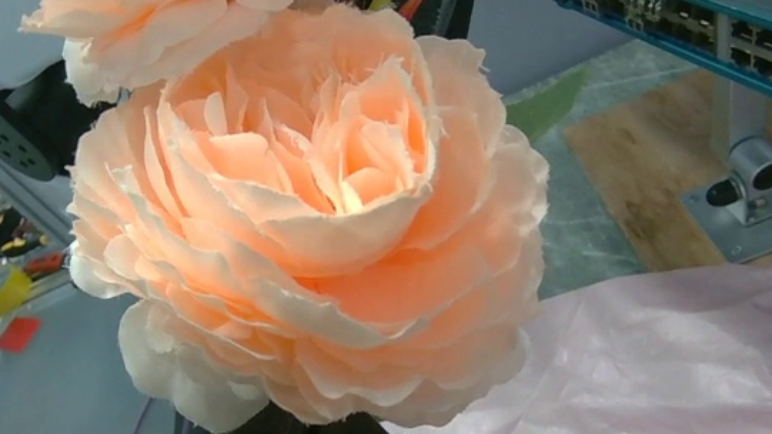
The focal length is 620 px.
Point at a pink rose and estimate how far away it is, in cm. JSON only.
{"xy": [310, 184], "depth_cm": 8.9}
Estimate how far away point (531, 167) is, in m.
0.100
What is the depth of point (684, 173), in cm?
62.2
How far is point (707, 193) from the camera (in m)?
0.549
